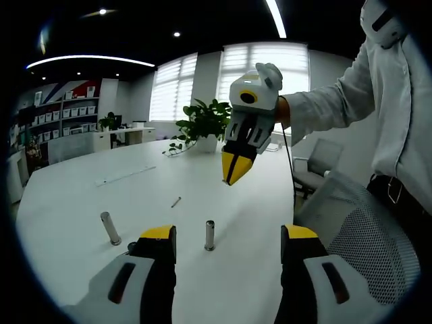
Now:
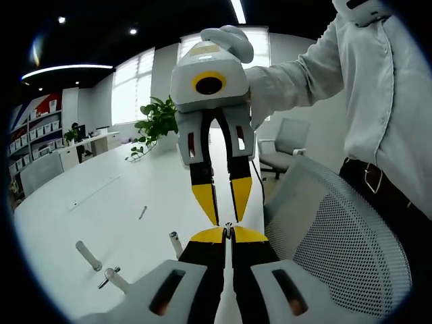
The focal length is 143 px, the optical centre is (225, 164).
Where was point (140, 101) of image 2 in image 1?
[180, 103]
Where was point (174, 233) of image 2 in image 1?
[211, 222]
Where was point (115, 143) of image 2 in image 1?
[149, 138]
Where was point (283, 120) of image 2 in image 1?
[318, 140]
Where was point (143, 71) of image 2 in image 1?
[185, 74]
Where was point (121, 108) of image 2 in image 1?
[160, 106]
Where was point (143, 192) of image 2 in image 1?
[178, 184]
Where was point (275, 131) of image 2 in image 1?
[309, 150]
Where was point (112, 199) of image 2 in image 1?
[145, 185]
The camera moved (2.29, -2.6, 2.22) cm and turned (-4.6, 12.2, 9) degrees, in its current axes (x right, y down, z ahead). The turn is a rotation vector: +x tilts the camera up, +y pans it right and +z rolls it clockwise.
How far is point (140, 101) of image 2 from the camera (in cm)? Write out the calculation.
Match in image 1: (180, 103)
Lens distortion: too large to triangulate
Depth by eye ≈ 263.5 cm
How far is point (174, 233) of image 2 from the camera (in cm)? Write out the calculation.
Match in image 1: (211, 222)
Lens distortion: too large to triangulate
Depth by eye ≈ 18.6 cm
